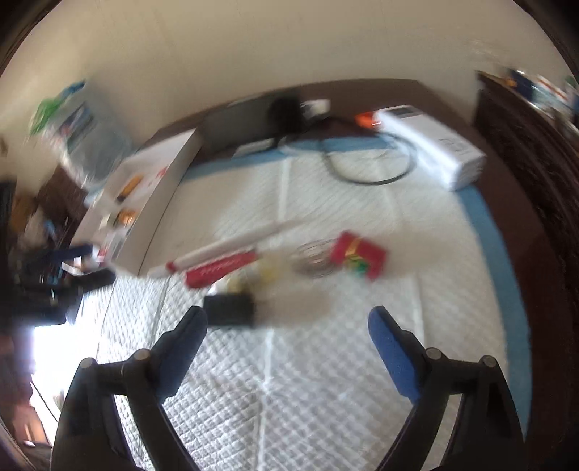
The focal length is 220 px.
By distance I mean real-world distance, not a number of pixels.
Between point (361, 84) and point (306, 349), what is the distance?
0.559m

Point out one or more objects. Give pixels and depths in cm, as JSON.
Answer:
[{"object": "red canister", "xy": [358, 257], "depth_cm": 15.5}, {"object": "black charger", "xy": [229, 309], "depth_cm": 16.2}]

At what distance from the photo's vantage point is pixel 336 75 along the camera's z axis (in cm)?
48.0

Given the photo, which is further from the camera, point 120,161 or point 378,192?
point 120,161

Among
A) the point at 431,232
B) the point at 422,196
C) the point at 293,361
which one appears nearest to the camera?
the point at 293,361

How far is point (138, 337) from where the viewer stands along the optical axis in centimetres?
18.6

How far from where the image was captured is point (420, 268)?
0.162 metres

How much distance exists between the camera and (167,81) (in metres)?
0.495

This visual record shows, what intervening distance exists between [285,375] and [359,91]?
52.9cm

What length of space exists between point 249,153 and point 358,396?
32.5 cm

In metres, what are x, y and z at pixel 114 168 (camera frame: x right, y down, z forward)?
(-0.615, -0.269, 0.577)

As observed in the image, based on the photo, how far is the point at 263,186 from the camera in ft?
0.867

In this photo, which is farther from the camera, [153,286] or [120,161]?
[120,161]

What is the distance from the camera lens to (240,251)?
8.55 inches

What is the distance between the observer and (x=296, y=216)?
225 millimetres

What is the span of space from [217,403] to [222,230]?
0.175 meters

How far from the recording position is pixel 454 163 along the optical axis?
16.9 cm

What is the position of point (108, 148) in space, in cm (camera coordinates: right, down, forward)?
(-63.2, -33.6, 53.8)
